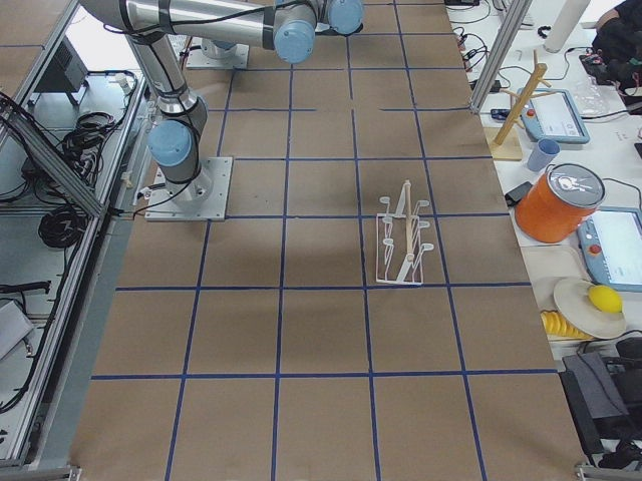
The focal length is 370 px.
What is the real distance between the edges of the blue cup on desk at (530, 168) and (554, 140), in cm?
12.5
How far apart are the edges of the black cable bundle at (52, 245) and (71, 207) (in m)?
0.218
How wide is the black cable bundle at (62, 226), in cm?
24.0
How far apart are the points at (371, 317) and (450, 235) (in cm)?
36.5
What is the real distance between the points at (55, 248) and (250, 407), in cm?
154.6
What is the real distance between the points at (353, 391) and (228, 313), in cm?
39.5
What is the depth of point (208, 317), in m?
1.023
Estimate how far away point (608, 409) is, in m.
0.889
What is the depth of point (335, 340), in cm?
98.6
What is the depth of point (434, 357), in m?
0.963
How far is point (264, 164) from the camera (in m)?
1.287
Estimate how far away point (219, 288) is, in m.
1.063
